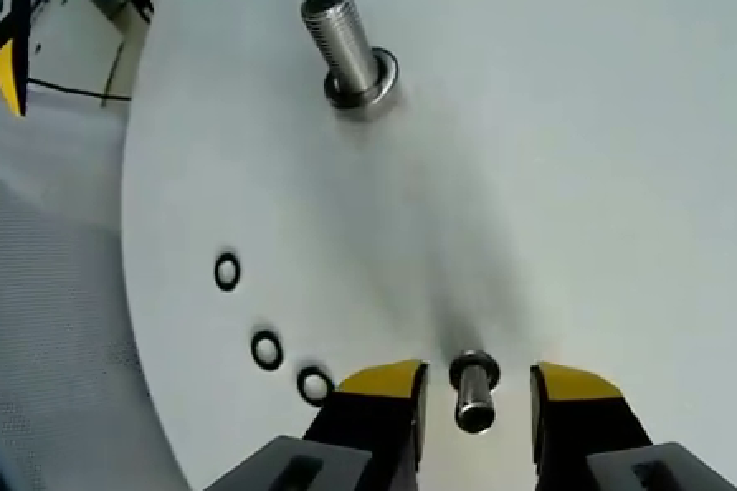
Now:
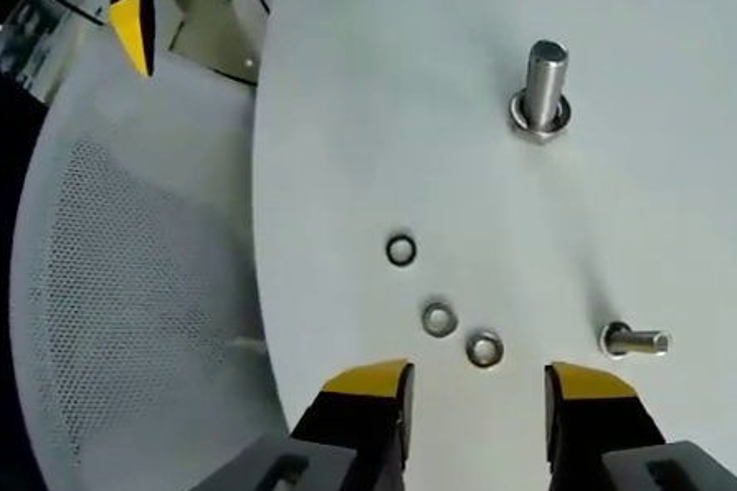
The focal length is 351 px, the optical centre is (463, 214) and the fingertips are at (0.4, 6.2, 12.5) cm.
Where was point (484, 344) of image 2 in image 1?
[316, 375]
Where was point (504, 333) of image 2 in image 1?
[335, 361]
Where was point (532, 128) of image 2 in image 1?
[356, 101]
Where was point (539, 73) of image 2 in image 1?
[323, 30]
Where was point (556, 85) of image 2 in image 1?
[354, 37]
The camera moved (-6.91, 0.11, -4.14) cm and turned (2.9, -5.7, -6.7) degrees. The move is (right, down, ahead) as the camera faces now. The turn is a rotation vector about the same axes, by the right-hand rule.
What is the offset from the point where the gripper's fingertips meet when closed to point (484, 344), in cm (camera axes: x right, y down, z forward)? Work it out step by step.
In image 1: (316, 375)
Lens distortion: too large to triangulate
Estimated depth ≈ 17.5 cm
Right of the camera ≈ 1.1 cm
Down from the camera ≈ 6.8 cm
From the fingertips = (right, down, depth) - fingertips = (1.1, 6.8, 17.5) - (0.4, 6.2, 12.5) = (0.7, 0.6, 5.0) cm
Is that point where the fingertips would close? no
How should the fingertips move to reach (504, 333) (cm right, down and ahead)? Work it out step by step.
In image 1: (335, 361)
Lens distortion: too large to triangulate
Estimated depth ≈ 17.6 cm
Right of the camera ≈ 2.1 cm
Down from the camera ≈ 6.2 cm
From the fingertips = (right, down, depth) - fingertips = (2.1, 6.2, 17.6) - (0.4, 6.2, 12.5) = (1.7, 0.0, 5.1) cm
Is that point where the fingertips would close? no
